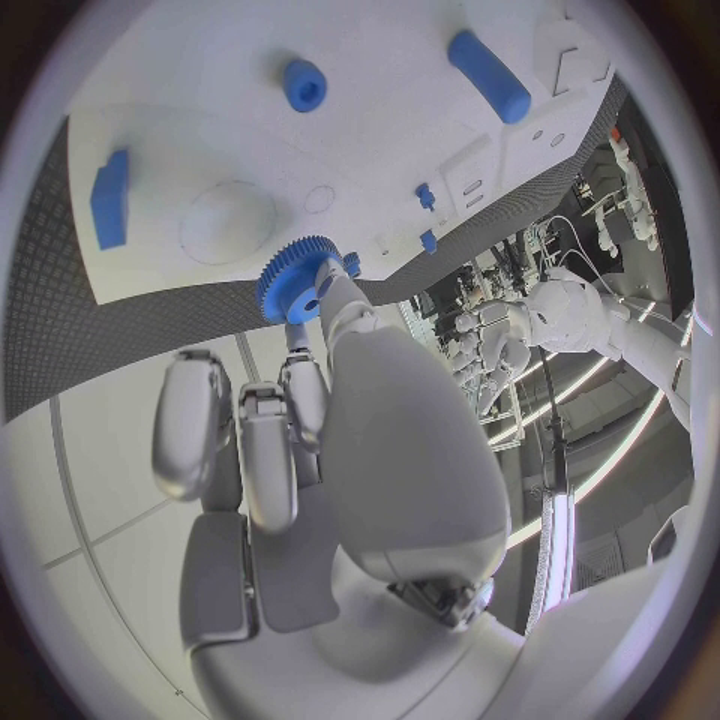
<question>From where this photo was taken, how far away is point <278, 198>? Give it in cm.</question>
<answer>10.7 cm</answer>
<question>Tell me whether point <258, 237> is closer to the camera than point <267, 186>.</question>
<answer>no</answer>
<question>What's the depth to point <245, 197>? Give it in cm.</question>
<answer>9.2 cm</answer>
<question>Okay, point <185, 263> versus point <392, 270>: which one's closer to the camera?</question>
<answer>point <185, 263></answer>
